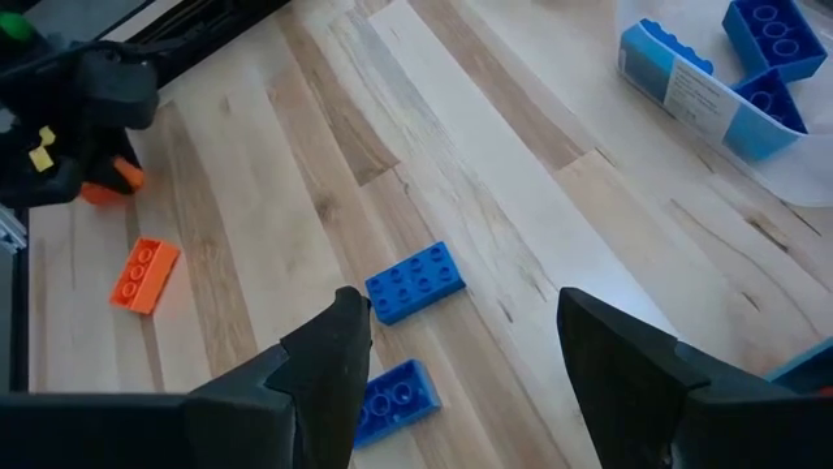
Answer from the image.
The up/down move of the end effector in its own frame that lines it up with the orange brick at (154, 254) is 9.1 cm down.
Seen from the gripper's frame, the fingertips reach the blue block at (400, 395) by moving 2.6 cm to the left, 13.3 cm down and 12.2 cm forward.
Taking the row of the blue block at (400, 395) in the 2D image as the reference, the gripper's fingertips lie above it.
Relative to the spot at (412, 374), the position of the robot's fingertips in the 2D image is higher.
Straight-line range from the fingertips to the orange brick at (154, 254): 37.1 cm.
